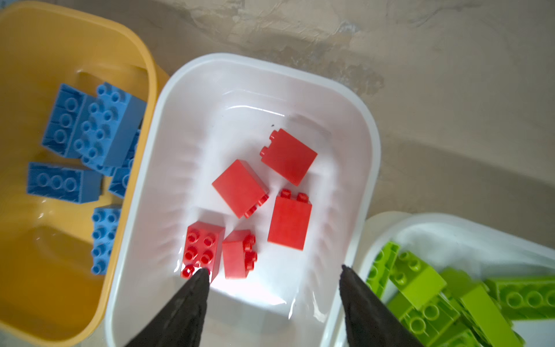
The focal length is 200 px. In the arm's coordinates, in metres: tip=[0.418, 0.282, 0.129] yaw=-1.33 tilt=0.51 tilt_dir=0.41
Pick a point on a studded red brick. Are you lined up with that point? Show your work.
Studded red brick: at (203, 249)
Where the gripper would land: (280, 236)
Error right in the image ≈ -0.075 m
Error up in the image ≈ -0.017 m
Image right, in the arm's axes = (cos(yaw), sin(yaw)) = (cos(-1.33), sin(-1.33)) = (0.238, -0.971)
Image up, in the arm's axes = (-sin(yaw), cos(yaw)) = (0.971, 0.238)
Move = error right × image right + error up × image up = -0.075 × (0.238, -0.971) + (-0.017) × (0.971, 0.238) = (-0.034, 0.069) m
New position = tip + move = (0.418, 0.282) + (-0.034, 0.069) = (0.384, 0.351) m
Distance to move = √((-0.034)² + 0.069²) = 0.077 m
Lined up (within 0.02 m)? 0.077 ≥ 0.02, so no
